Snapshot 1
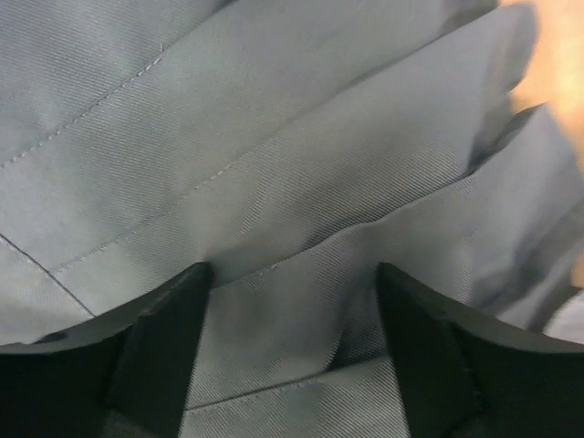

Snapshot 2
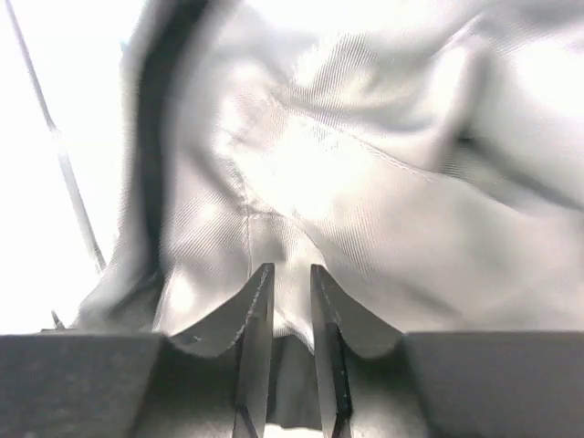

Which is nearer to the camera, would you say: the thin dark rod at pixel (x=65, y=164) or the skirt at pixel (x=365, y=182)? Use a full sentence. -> Checking the thin dark rod at pixel (x=65, y=164) against the skirt at pixel (x=365, y=182), the one with less depth is the skirt.
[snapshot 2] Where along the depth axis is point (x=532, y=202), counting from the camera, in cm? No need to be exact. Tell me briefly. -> The camera is separated from point (x=532, y=202) by 13 centimetres.
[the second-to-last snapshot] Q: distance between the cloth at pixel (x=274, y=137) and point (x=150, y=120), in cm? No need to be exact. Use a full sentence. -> Going straight from the cloth at pixel (x=274, y=137) to point (x=150, y=120) covers 4 centimetres.
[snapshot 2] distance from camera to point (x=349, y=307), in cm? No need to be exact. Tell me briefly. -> Point (x=349, y=307) has a depth from the camera of 9 centimetres.
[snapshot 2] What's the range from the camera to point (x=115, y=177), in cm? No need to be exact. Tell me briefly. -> From the lens, point (x=115, y=177) is about 29 centimetres away.
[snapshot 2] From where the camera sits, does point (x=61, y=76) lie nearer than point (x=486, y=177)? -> Nope.
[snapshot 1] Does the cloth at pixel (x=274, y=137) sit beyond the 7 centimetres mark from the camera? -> Yep.
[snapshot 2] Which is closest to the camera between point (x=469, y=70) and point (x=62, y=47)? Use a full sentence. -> Between point (x=62, y=47) and point (x=469, y=70), the nearer to the camera turns out to be point (x=469, y=70).
